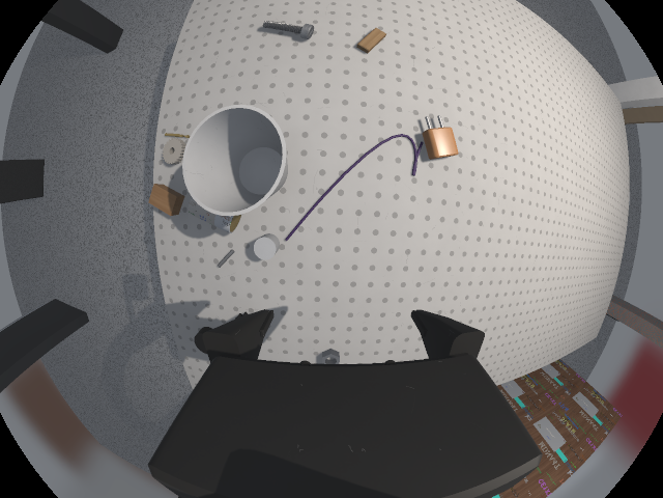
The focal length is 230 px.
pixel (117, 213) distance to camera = 814 millimeters.
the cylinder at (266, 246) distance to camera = 255 millimeters.
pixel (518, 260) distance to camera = 304 millimeters.
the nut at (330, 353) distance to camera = 308 millimeters.
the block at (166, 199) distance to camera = 240 millimeters.
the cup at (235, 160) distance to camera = 237 millimeters.
